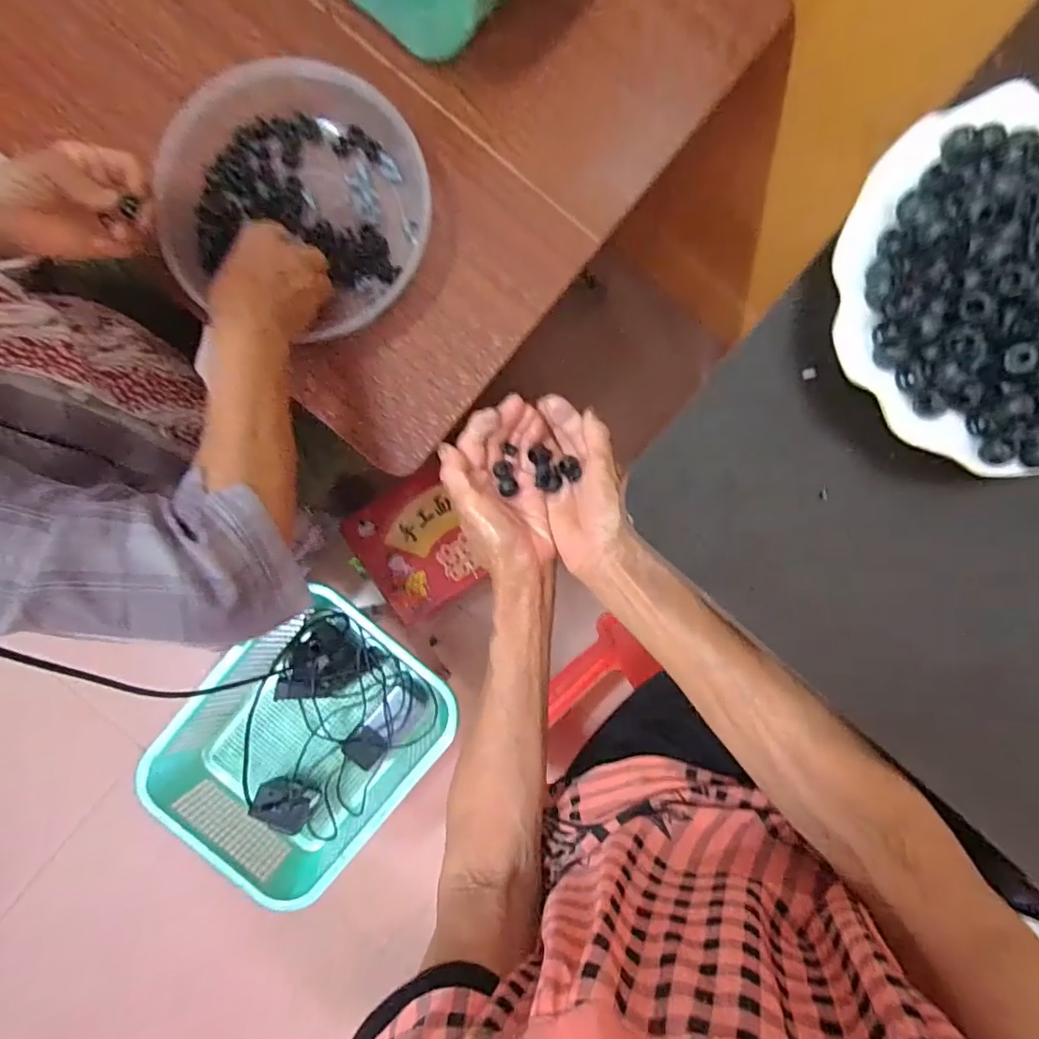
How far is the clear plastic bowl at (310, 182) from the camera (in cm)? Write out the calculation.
Opposite edges: (305, 58), (306, 342)
True size ≈ 24.6 cm
Size in the image = √((306 − 305)² + (342 − 58)²) = 284 px
Focal length ≈ 560 px
Depth = focal length × true size ÷ size in the image = 560 × 24.6 ÷ 284 = 48.5 cm
